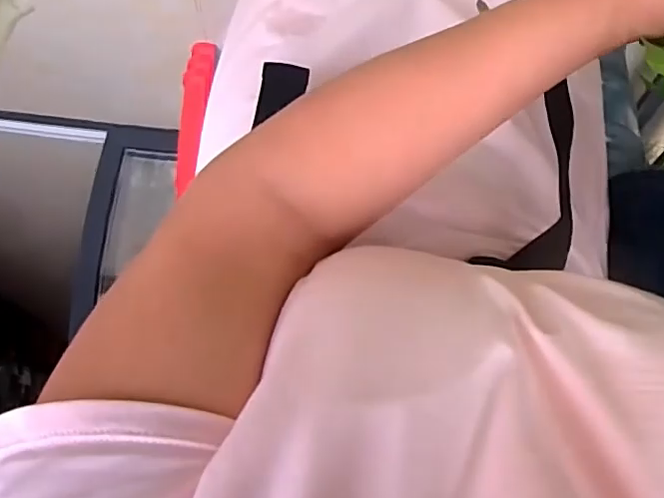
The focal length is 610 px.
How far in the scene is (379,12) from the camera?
1.549 ft

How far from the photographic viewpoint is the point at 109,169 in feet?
5.706

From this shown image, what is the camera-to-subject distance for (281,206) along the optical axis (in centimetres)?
24.0

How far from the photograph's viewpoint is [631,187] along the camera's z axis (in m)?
0.474

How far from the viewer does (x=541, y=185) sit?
1.301 feet
